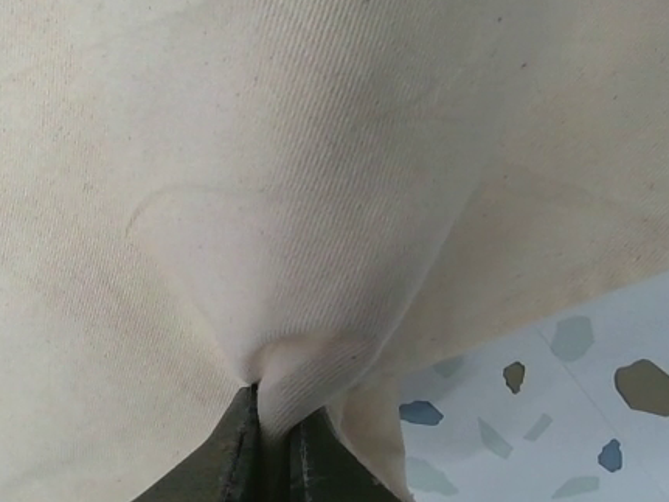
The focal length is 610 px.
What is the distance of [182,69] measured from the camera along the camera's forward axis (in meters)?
0.136

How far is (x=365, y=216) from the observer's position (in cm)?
13.0

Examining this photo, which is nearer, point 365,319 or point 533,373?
point 365,319

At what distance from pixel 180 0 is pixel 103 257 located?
7.2cm

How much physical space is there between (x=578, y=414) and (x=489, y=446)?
28mm

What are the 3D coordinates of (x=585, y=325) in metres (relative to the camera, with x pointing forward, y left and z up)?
(0.162, -0.067, -0.020)

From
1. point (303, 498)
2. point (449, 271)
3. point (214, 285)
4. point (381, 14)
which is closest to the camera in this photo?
point (303, 498)

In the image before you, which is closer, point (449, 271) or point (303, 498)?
point (303, 498)

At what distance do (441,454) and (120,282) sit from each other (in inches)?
4.39

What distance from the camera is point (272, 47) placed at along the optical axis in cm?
12.3

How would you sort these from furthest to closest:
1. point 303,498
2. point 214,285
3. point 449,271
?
point 449,271 → point 214,285 → point 303,498

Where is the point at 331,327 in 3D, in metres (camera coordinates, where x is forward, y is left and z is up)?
(0.134, 0.001, -0.017)

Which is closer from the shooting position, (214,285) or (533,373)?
(214,285)

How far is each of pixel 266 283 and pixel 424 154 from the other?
0.146ft

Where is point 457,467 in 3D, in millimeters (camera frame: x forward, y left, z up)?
(189, -39, -69)

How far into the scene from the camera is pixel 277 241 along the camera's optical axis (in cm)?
13.2

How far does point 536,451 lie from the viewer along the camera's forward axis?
0.179 meters

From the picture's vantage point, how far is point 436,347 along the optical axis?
175mm

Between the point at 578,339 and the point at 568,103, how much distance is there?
63mm

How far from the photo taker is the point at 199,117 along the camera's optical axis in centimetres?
13.7

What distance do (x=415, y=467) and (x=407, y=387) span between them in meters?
0.030

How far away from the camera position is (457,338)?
173mm

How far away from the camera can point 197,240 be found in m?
0.142
